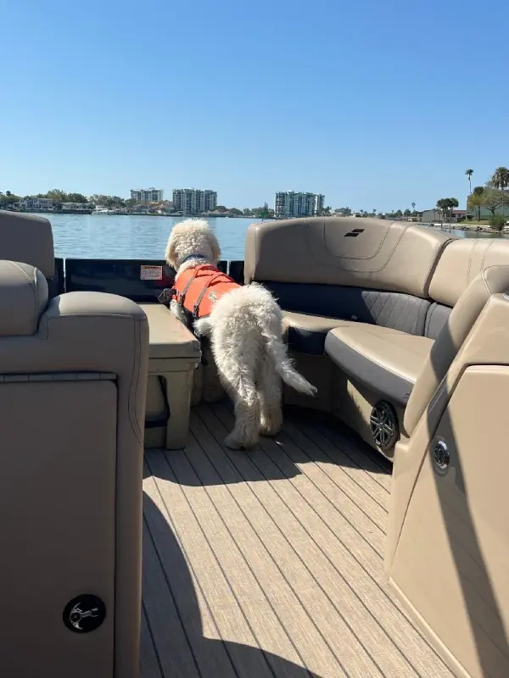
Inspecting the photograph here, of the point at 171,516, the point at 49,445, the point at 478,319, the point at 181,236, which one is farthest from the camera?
the point at 181,236

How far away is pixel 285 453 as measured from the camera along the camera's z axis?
3506 millimetres

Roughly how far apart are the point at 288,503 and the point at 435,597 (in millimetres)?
1081

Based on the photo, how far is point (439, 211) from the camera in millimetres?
16125

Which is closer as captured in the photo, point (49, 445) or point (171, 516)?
point (49, 445)

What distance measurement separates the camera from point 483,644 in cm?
166

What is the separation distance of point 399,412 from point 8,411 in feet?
7.72

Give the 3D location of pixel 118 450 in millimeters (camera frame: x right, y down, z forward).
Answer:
(-311, 255, 1317)

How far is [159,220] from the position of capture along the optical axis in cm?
757

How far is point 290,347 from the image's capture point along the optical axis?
4.09 m

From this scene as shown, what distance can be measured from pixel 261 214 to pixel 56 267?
2.62 meters

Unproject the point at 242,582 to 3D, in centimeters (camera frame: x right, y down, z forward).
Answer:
(-5, 95, 226)

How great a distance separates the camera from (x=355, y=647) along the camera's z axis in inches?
76.2

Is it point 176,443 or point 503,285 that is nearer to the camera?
point 503,285

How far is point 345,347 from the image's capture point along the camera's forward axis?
142 inches

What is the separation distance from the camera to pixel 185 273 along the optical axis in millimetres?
4309

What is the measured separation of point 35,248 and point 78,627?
127 inches

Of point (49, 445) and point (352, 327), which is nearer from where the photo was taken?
point (49, 445)

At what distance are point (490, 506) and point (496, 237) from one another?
2.83 m

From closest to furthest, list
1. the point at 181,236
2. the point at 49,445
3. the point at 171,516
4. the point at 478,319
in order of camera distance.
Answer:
the point at 49,445 < the point at 478,319 < the point at 171,516 < the point at 181,236

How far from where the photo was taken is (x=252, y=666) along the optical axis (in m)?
1.83

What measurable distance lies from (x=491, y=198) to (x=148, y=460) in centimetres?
3093

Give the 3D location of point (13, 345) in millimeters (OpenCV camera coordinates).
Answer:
(-499, 13, 1194)
